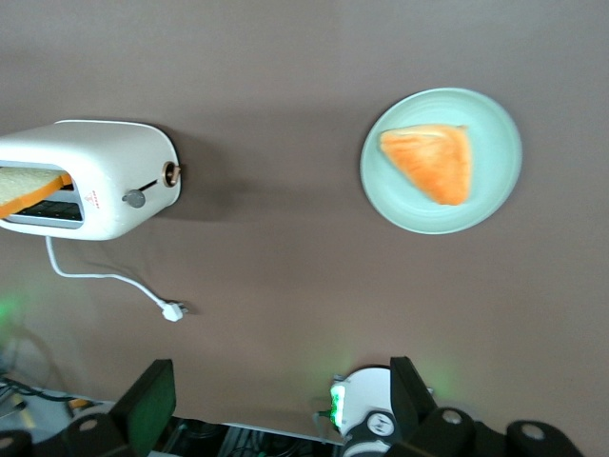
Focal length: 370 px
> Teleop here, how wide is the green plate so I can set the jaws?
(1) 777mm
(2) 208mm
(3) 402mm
(2) 208mm
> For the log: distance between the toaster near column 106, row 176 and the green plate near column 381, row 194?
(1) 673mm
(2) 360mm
(2) 360mm
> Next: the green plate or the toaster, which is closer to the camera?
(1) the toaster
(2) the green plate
(1) the toaster
